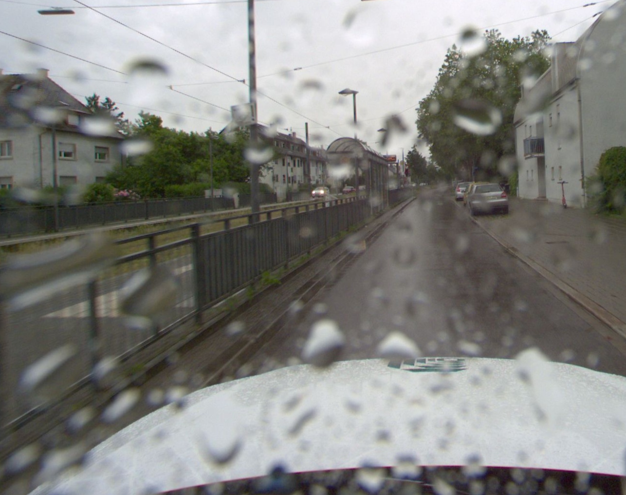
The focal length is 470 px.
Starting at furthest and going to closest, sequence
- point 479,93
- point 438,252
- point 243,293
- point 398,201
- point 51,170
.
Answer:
point 51,170, point 479,93, point 398,201, point 438,252, point 243,293

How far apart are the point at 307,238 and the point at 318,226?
32.9 inches

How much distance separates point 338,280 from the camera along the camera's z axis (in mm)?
7563

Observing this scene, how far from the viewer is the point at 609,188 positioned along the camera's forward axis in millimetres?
14541

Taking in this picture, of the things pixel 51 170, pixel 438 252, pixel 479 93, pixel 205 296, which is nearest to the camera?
pixel 205 296

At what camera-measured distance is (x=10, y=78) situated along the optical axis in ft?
159

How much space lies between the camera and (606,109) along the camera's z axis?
17489mm

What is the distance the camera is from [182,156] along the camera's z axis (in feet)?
163

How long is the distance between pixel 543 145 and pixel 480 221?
11695mm

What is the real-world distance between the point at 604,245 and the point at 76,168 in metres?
46.7

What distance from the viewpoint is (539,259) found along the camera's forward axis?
8430 millimetres

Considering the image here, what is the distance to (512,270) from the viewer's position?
25.2ft

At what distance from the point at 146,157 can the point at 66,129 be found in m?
6.48

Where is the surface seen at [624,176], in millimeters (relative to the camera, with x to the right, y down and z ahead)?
(10379, -2201, 13804)

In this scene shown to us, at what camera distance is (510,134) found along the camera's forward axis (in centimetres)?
4133

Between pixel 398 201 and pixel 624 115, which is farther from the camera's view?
pixel 398 201

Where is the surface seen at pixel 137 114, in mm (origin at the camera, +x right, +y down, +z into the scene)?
(-17044, -13433, 51429)

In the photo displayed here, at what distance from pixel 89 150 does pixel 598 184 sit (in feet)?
150

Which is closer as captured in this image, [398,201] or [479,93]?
[398,201]

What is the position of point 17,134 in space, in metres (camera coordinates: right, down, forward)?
(-22.56, -9.16, 42.81)

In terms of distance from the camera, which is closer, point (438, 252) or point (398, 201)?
point (438, 252)

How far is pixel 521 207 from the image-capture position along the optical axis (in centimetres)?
2154

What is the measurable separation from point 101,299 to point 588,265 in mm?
7140
